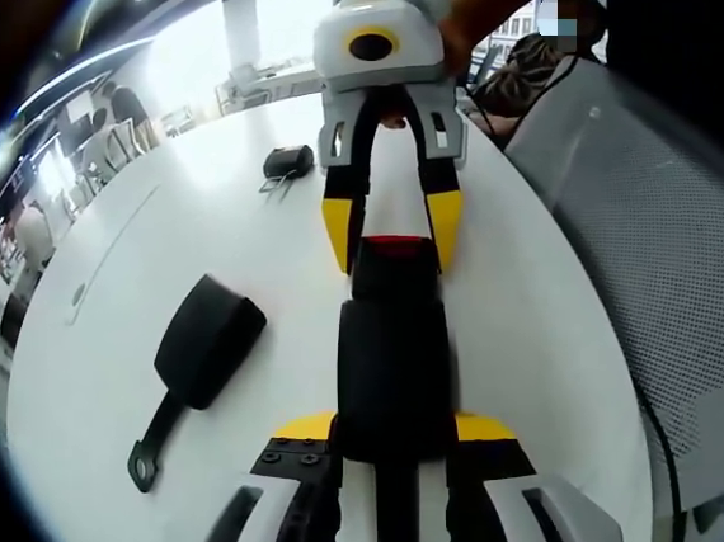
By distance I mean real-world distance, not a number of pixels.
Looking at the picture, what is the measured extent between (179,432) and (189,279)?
125mm

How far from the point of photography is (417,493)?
8.2 cm

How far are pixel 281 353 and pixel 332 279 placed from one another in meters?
0.06

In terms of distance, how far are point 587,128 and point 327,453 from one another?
337 mm

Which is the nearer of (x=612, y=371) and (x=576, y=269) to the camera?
(x=612, y=371)

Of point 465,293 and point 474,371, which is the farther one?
point 465,293

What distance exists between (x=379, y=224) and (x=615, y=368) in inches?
8.20

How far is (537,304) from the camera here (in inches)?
5.87

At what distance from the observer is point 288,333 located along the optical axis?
0.16 metres

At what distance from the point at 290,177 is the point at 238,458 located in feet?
0.88

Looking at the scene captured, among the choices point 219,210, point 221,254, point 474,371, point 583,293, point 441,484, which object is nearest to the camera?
point 441,484

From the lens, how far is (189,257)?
216 mm

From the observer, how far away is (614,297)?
151 millimetres

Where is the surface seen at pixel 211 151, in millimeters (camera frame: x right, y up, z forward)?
(-288, 226, 416)

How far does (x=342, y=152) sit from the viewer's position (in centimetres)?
16.7

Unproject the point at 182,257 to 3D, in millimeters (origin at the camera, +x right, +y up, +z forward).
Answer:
(-174, 16, 218)

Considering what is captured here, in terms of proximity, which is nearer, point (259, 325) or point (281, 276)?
point (259, 325)

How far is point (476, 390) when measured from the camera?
12.1 cm

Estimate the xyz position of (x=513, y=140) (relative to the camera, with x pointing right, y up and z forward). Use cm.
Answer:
(19.8, 18.1, 28.9)

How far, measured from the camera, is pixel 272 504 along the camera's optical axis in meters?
0.04

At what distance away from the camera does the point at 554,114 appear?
21.6cm

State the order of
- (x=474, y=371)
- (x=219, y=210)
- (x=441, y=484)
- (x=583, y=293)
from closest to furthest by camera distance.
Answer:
1. (x=441, y=484)
2. (x=474, y=371)
3. (x=583, y=293)
4. (x=219, y=210)

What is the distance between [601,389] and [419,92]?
0.734 feet
